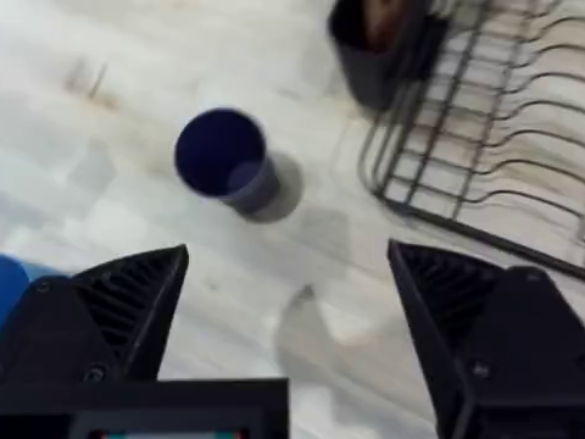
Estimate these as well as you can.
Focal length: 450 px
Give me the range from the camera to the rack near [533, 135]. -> About 41.3 cm.
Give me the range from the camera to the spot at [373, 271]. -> About 41.1 cm.
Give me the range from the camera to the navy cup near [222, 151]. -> About 41.6 cm.
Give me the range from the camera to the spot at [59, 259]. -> About 46.4 cm.
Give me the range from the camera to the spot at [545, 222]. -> About 39.6 cm.
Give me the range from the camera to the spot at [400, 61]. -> About 35.7 cm.
